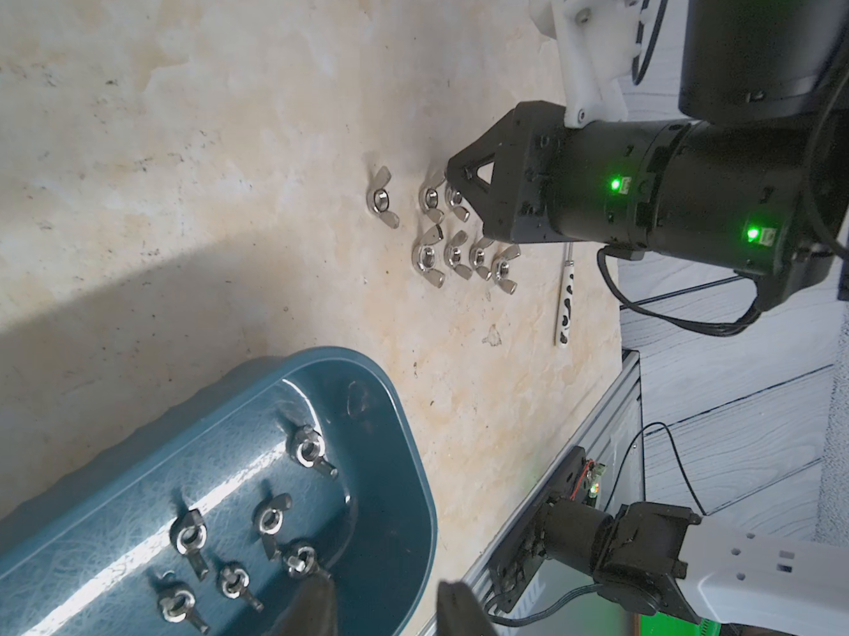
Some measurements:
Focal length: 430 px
Along the tool axis, the glossy storage box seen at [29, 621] sits beyond the tool tip by 45 millimeters.
Pointing the fingers straight at the glossy storage box calls for a shift of 139 millimeters to the left and 83 millimeters down.
